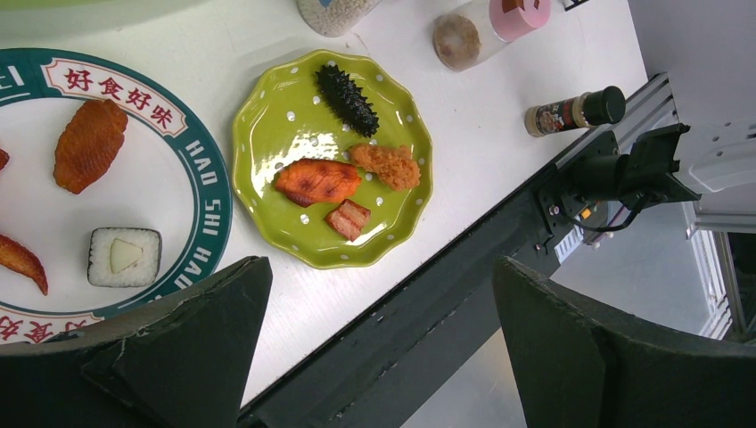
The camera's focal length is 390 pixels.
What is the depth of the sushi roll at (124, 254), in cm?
26.9
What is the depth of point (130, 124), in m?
0.28
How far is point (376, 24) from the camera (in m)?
0.39
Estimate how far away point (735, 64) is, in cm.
60.9
